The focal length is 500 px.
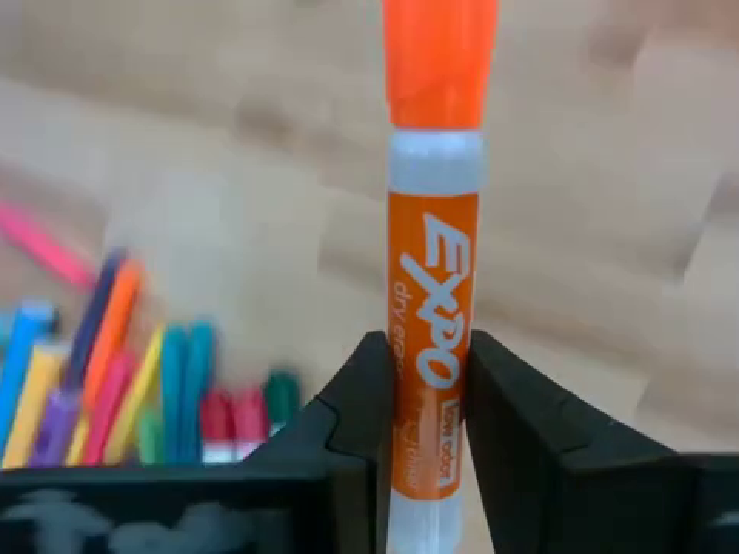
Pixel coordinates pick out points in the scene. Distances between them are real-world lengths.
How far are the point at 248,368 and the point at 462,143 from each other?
208 millimetres

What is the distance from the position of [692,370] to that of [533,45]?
14.9cm

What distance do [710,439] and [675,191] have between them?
0.10 m

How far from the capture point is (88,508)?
3.7 centimetres

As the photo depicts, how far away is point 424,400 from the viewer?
0.09 m

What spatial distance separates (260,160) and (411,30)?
0.615 ft

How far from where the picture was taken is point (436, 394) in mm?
92

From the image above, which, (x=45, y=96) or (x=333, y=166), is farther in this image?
(x=45, y=96)

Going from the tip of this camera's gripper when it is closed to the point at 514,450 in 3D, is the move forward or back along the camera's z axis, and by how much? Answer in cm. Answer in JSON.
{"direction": "back", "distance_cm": 3.4}

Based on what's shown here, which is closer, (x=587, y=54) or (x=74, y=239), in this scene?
(x=587, y=54)

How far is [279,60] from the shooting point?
24.6 cm

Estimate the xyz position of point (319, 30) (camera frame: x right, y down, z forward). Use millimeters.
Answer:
(-24, -118, 239)

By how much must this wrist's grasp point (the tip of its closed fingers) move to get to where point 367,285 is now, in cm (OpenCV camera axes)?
(-1.5, -1.4, 13.0)

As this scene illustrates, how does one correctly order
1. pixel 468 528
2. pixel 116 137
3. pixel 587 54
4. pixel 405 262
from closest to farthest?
1. pixel 405 262
2. pixel 587 54
3. pixel 468 528
4. pixel 116 137

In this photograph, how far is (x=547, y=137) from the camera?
0.687ft

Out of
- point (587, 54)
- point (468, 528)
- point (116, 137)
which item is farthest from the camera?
point (116, 137)

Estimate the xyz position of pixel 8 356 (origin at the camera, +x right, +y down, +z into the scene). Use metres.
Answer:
(-0.205, 0.045, 0.292)

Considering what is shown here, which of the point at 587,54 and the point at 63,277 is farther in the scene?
the point at 63,277

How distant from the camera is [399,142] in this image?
8.2 centimetres

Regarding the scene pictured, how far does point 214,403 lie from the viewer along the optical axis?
0.830 feet

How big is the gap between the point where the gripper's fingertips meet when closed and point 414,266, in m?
0.03

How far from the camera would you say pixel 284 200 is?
250 millimetres

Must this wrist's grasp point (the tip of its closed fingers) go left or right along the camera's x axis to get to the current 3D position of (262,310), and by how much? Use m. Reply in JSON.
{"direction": "left", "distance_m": 0.068}

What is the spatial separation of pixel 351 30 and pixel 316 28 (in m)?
0.02

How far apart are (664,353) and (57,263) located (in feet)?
1.03

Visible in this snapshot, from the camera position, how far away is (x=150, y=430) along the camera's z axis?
0.896 feet

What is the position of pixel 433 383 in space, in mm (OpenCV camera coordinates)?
(12, 19, 91)
